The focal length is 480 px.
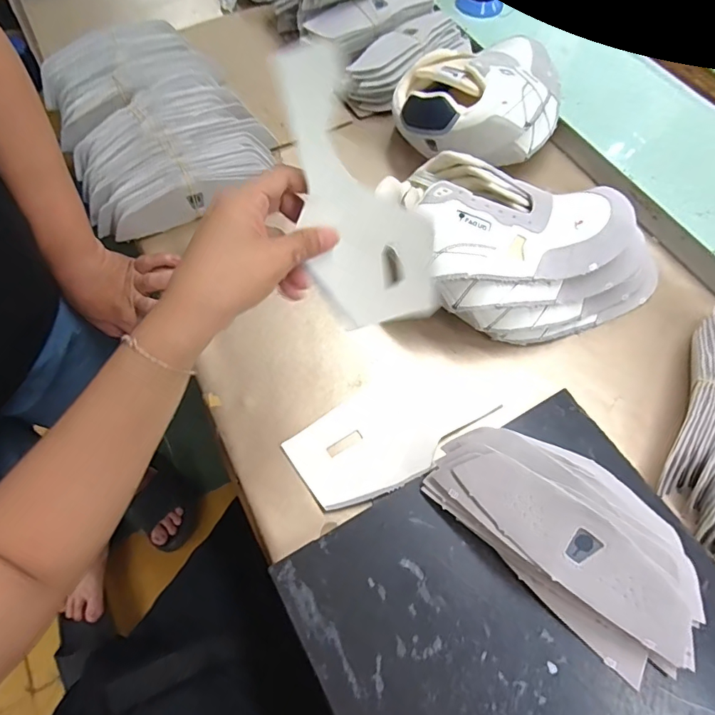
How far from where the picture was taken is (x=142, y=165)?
1.724 feet

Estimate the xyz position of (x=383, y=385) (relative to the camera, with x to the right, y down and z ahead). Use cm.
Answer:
(2.5, 2.7, 46.4)

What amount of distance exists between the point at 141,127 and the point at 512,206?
42.3 cm

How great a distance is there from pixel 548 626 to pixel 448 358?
0.789 ft

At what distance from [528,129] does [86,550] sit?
0.588 m

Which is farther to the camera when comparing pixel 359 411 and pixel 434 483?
pixel 359 411

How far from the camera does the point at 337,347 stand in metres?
0.480

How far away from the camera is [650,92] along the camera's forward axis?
0.625m

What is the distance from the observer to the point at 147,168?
52.3 centimetres

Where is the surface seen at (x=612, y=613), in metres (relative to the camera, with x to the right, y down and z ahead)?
(0.173, 0.174, 0.323)

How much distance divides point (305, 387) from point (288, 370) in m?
0.026

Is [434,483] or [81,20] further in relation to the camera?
[81,20]

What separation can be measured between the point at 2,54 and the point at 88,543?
405mm

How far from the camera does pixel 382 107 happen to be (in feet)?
2.096

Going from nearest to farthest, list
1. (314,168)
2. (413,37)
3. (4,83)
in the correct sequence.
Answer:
(314,168)
(4,83)
(413,37)

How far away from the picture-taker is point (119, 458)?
29.6 cm

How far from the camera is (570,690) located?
33.3 cm

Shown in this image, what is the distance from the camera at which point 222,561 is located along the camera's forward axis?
49.2cm

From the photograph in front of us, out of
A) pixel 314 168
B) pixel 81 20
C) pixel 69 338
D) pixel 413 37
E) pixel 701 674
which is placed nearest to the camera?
pixel 314 168

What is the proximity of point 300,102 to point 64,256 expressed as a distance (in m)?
0.331

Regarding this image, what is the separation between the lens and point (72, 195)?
18.85 inches

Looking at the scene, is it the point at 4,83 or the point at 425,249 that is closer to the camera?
the point at 425,249

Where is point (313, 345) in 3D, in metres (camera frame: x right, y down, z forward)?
(-0.045, -0.013, 0.484)
